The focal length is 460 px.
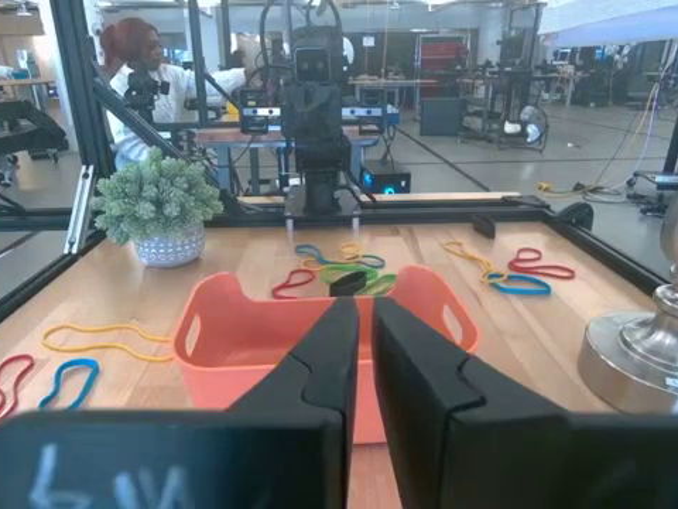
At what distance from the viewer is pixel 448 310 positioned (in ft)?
1.261

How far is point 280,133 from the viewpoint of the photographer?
63.7cm

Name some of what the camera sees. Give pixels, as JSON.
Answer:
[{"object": "person", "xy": [136, 64]}]

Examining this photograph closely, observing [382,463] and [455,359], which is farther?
[382,463]

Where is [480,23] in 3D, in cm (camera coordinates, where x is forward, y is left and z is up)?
(407.0, -124.9, 203.8)

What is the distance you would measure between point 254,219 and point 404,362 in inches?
27.58

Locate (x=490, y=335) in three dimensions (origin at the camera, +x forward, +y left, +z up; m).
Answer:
(0.469, -0.153, -0.082)

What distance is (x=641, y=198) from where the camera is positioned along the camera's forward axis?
12.392 ft

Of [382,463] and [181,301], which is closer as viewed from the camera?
[382,463]

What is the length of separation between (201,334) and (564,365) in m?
0.322

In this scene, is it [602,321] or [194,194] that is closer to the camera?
[602,321]

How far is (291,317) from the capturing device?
0.423m

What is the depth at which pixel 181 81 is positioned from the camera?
2.014 m

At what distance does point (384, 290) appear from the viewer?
0.544 meters

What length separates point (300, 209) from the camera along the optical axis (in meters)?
0.759

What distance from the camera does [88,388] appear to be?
1.224ft

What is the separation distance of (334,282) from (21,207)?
23.88 inches

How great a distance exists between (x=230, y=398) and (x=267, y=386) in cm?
24.2
